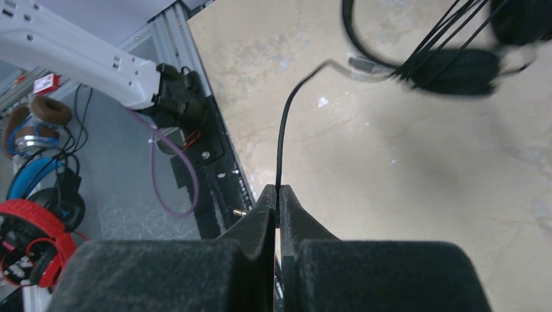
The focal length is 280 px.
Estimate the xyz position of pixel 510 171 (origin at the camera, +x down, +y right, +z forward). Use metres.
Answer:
(0.014, 0.304, 0.372)

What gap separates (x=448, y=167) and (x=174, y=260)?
44.2 centimetres

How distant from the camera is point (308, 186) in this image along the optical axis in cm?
46.3

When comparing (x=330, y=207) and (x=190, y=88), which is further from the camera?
(x=190, y=88)

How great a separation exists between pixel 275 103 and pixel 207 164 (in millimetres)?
170

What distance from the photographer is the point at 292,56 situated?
51.7 centimetres

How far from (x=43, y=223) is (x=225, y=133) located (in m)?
0.37

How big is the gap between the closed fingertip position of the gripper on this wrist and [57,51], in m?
0.31

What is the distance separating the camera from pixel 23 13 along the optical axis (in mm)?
272

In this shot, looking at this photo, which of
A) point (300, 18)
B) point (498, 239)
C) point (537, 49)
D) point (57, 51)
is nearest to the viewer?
point (57, 51)

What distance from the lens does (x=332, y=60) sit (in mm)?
488

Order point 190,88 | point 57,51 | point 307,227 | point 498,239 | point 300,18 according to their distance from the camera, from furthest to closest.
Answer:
point 190,88 → point 300,18 → point 498,239 → point 57,51 → point 307,227

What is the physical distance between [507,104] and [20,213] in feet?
2.63

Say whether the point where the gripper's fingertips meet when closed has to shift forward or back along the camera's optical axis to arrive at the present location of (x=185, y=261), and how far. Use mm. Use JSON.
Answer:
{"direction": "back", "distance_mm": 117}

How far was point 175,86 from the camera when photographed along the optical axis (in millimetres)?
437

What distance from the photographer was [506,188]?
370 millimetres

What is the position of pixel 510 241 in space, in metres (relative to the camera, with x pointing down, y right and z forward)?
(0.104, 0.294, 0.358)

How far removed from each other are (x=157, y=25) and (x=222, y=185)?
0.42m

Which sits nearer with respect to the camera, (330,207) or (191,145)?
(330,207)

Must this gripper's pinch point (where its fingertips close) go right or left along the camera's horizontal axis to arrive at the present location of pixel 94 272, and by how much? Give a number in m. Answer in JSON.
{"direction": "left", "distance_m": 0.020}

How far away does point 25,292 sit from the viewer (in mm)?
626

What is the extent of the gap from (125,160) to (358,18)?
54.0 cm

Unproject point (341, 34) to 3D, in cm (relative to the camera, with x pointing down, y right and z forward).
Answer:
(-22.1, 10.5, 49.2)

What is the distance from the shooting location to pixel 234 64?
56.0 cm

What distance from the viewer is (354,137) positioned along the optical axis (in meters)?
0.45

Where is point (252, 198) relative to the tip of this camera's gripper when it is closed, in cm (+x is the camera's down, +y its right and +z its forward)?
(5.2, -5.0, 34.9)

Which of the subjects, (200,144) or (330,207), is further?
(200,144)
